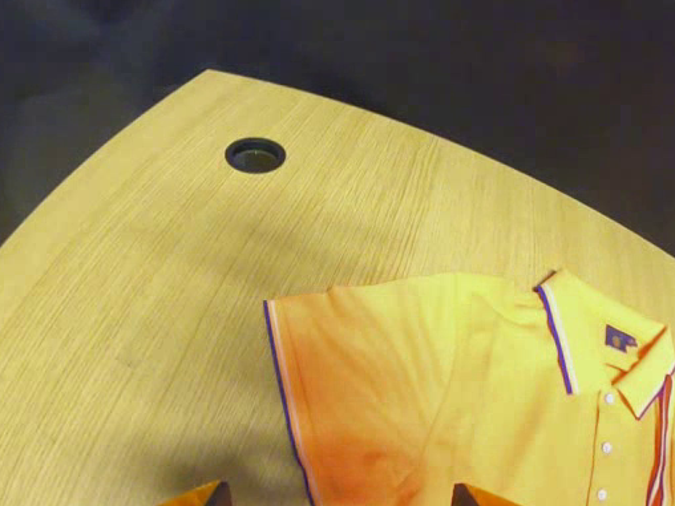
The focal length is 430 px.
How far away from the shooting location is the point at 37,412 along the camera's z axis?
21.0cm

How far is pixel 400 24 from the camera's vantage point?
359 millimetres

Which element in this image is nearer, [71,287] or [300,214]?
[71,287]

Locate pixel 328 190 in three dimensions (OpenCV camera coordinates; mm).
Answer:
(-8, -66, 387)

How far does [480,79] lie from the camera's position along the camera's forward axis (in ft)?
1.259

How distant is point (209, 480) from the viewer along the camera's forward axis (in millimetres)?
211

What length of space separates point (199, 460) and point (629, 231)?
56.6 cm

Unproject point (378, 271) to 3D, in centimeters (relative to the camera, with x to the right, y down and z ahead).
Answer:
(3.2, 1.7, 34.0)

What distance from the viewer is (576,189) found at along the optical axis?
0.459 meters

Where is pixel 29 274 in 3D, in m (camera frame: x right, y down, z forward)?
(-0.242, 0.008, 0.272)

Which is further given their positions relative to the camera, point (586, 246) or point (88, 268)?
point (586, 246)

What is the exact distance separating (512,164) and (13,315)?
20.60 inches

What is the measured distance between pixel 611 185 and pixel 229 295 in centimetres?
44.4

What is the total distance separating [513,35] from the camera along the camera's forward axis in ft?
1.076

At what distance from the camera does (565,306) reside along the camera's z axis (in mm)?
354

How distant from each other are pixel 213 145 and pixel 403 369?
29.6 centimetres

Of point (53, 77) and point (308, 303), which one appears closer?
point (308, 303)

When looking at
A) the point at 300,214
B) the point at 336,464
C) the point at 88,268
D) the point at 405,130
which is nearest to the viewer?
the point at 336,464

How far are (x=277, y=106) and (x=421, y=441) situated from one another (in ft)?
1.338

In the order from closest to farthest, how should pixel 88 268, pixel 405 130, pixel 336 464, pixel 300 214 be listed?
1. pixel 336 464
2. pixel 88 268
3. pixel 300 214
4. pixel 405 130

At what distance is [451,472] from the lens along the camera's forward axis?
9.13 inches

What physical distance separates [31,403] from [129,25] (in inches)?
18.01

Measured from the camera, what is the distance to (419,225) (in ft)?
1.258
